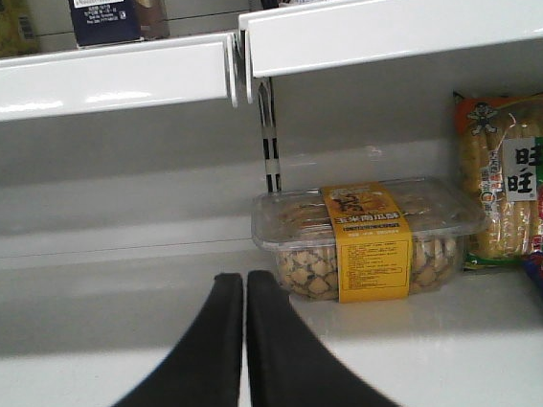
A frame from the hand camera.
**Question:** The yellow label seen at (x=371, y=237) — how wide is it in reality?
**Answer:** ~2.9 inches

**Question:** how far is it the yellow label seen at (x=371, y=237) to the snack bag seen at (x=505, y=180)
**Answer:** ~7.3 inches

